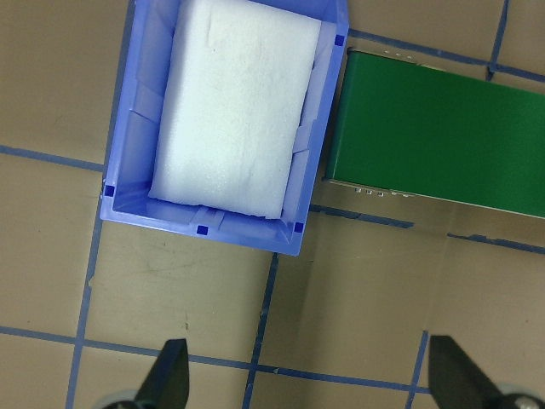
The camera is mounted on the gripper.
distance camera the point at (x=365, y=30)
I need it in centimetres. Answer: 52.3 cm
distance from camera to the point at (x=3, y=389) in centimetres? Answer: 53.3 cm
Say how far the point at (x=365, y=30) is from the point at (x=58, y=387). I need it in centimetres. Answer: 63.8 cm
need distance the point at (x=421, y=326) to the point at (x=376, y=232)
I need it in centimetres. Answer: 15.8 cm
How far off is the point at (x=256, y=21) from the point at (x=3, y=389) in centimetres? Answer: 59.0 cm
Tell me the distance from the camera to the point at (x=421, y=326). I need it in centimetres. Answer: 57.7 cm
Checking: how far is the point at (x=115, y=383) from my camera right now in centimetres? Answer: 54.5 cm
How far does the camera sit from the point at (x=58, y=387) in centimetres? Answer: 54.0 cm
